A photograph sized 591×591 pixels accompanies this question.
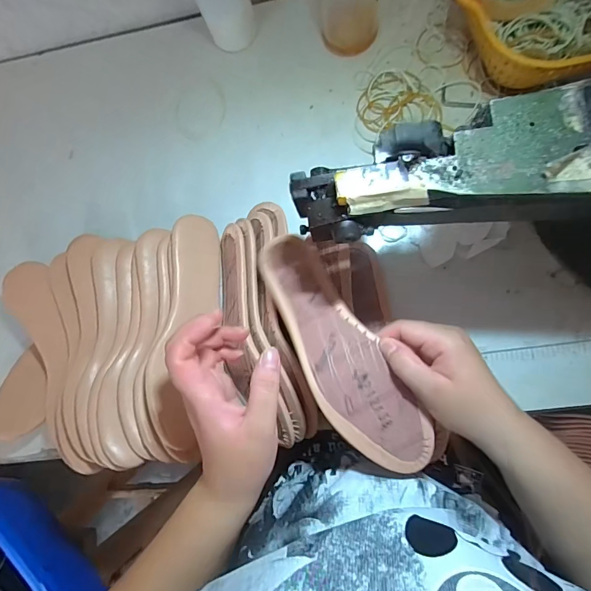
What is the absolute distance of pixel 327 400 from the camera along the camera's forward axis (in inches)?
12.55

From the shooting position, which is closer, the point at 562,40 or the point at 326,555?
the point at 326,555

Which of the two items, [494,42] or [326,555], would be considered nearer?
[326,555]

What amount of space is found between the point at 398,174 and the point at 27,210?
481 millimetres

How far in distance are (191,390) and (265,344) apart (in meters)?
0.12

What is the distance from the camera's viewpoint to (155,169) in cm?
48.1

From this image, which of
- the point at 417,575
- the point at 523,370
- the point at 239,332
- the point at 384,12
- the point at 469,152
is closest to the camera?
the point at 417,575

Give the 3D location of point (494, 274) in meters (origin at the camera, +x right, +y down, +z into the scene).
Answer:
(0.210, -0.022, 0.406)

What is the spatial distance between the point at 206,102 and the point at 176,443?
39.3 cm

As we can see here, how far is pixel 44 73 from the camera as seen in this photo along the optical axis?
502 mm

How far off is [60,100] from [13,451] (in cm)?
44.2

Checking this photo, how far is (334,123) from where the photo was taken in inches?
17.50

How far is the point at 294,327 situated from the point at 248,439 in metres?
0.11

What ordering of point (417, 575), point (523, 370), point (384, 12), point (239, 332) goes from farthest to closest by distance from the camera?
point (384, 12) > point (523, 370) > point (239, 332) > point (417, 575)

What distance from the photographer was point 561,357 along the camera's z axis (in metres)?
0.39

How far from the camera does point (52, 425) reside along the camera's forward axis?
423mm

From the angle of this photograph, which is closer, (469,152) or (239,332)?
(469,152)

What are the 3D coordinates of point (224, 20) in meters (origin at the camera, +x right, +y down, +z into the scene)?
(-0.076, -0.296, 0.415)

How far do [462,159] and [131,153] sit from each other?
1.336ft

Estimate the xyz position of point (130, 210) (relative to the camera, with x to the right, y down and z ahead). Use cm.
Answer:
(-20.7, -10.7, 48.1)

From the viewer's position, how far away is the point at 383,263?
419 millimetres

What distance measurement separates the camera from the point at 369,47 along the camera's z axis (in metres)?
0.45

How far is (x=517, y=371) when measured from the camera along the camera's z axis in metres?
0.40
